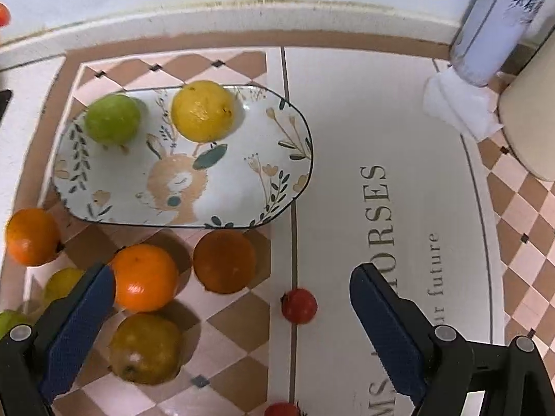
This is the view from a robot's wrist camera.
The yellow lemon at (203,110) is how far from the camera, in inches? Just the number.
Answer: 11.2
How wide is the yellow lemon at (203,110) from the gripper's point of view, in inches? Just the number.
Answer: 2.5
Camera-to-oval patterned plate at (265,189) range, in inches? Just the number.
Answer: 12.0
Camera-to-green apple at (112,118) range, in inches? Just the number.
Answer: 12.0
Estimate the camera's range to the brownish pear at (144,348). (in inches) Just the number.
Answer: 8.4
